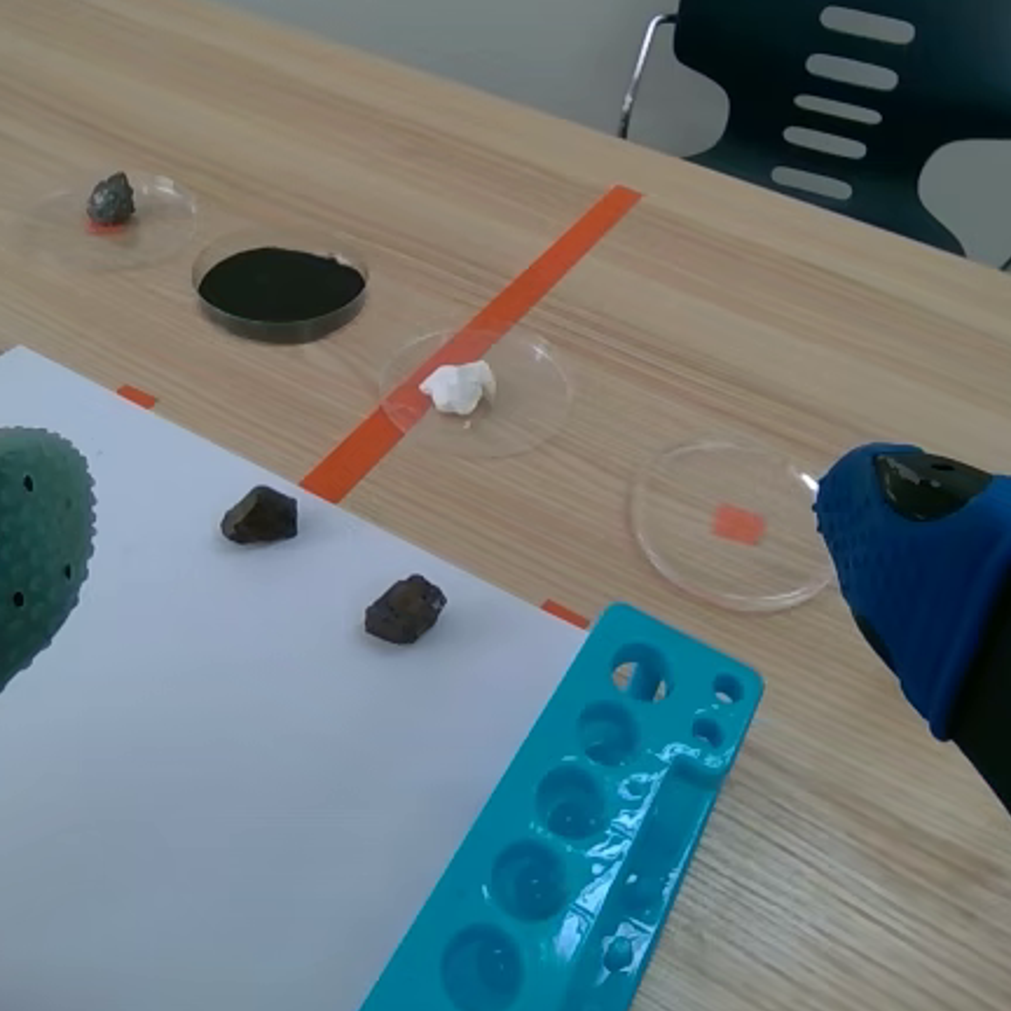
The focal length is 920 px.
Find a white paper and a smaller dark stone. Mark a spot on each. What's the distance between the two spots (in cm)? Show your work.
White paper: at (209, 808), depth ≈ 28.7 cm
Smaller dark stone: at (406, 609), depth ≈ 32.7 cm
Offset across the image ≈ 8.0 cm
Depth offset = 32.7 - 28.7 = 4.0 cm
Distance = √(offset across the image² + depth offset²) = √(8.0² + 4.0²) = 8.9 cm
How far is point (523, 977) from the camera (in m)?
0.199
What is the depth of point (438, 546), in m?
0.372
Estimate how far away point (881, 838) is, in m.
0.305
